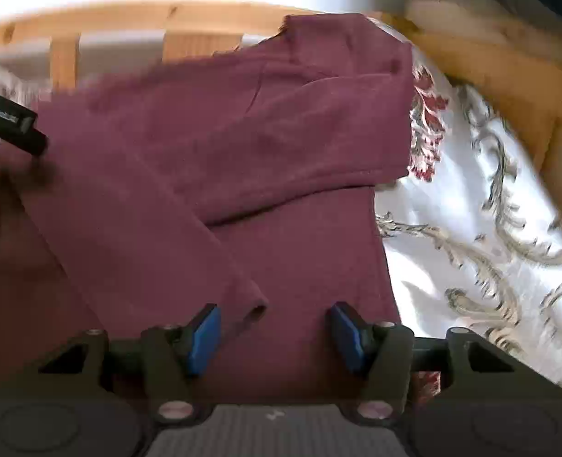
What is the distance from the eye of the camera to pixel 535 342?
128mm

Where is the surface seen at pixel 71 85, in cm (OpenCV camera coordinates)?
(-32.6, -22.3, 42.3)

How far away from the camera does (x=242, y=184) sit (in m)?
0.23

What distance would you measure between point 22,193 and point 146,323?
175 mm

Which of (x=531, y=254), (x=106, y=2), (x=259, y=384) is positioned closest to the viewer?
(x=259, y=384)

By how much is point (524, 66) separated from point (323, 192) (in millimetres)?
269

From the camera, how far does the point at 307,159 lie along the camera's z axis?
242 mm

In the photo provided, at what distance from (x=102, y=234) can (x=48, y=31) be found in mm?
427

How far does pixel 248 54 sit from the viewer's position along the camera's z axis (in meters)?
0.36

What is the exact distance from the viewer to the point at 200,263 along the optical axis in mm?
189

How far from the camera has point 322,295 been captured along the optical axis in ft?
0.54

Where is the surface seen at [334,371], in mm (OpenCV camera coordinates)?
(23, 61, 135)

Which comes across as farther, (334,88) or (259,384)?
(334,88)

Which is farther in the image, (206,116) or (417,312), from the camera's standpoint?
(206,116)

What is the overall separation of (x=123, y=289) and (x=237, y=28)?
16.67 inches

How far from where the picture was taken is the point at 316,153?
0.803 ft

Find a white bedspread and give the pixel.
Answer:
[479,278]

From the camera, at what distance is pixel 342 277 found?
0.556 ft
